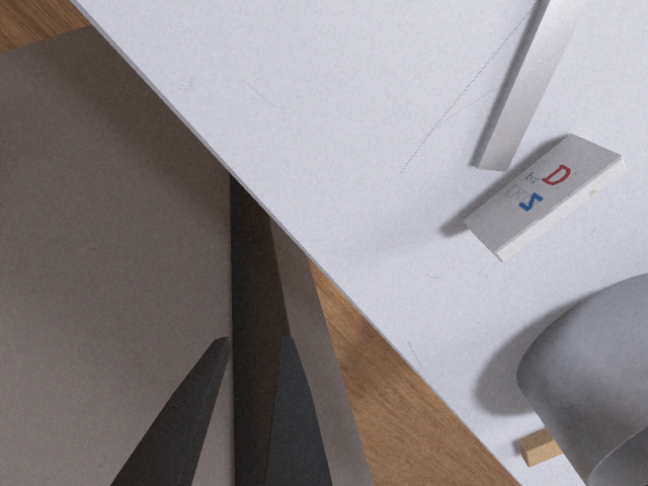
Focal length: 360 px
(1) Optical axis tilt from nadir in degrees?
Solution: 37
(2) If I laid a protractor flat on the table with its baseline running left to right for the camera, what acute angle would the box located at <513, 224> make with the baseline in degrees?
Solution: 43
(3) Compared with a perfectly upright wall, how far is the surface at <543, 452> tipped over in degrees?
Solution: 90
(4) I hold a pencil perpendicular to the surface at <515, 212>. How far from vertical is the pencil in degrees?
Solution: 90
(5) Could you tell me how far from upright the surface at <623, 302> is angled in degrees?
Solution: 2
